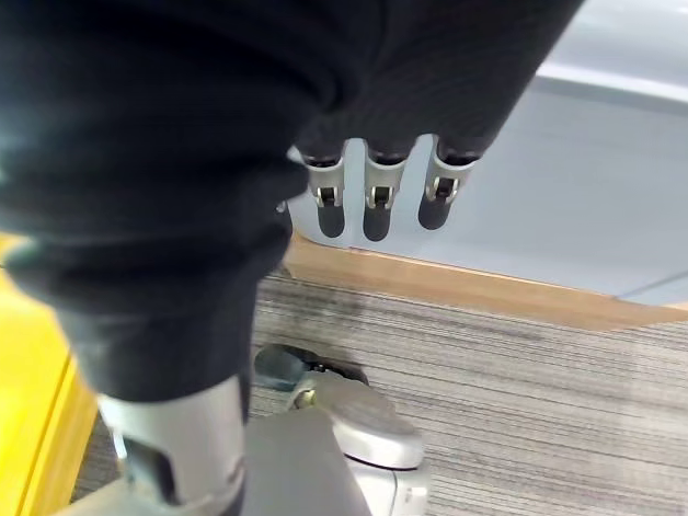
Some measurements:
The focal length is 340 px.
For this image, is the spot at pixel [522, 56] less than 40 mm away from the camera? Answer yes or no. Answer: No.
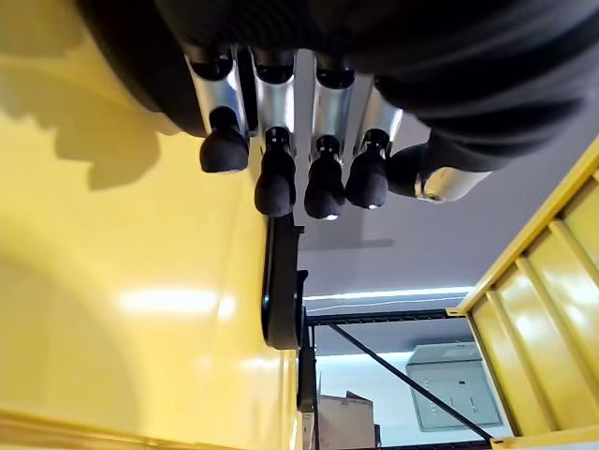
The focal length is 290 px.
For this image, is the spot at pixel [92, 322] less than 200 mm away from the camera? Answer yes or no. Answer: Yes.
